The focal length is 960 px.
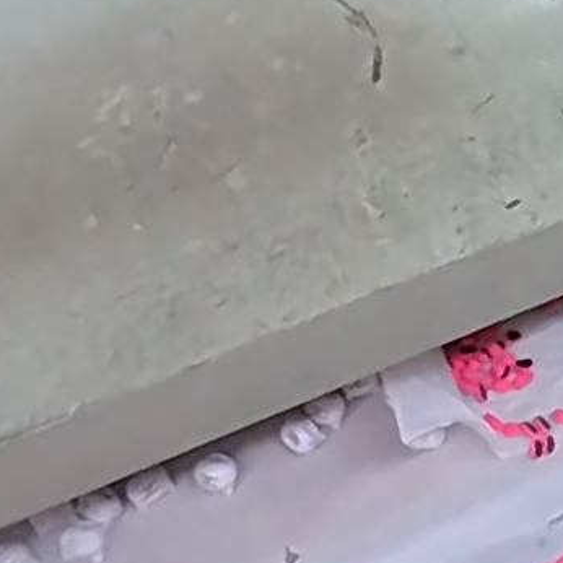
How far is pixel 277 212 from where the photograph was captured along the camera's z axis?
38.5cm

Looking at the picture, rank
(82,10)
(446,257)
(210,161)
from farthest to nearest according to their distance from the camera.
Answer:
(82,10)
(210,161)
(446,257)

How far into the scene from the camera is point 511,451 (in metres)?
0.597

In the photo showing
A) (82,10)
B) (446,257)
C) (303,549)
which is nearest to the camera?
(446,257)

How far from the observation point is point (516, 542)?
59.0 centimetres

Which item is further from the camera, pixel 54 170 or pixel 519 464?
pixel 519 464

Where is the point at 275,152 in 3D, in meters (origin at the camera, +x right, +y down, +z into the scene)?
(-0.002, -0.054, 0.398)

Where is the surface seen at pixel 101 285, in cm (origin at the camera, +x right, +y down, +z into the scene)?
(-6.8, 0.1, 38.0)

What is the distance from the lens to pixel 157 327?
0.368 m

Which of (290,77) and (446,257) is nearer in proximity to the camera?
(446,257)

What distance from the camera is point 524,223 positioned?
36.7cm

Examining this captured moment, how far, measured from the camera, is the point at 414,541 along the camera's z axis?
602 mm

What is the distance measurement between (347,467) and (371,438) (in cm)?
2.3

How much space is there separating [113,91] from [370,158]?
0.123m

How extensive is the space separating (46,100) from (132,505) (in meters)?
0.285

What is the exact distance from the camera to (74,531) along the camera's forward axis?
0.615 meters

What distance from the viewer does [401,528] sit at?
1.986 ft

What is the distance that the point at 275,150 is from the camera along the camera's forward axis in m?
0.398

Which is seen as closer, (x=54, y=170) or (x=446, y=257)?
(x=446, y=257)

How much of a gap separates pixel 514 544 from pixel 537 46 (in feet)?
1.054

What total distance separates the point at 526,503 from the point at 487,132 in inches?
11.67

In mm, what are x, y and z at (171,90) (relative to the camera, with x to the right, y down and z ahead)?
(-48, -85, 426)

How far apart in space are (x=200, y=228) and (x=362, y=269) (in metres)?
0.067
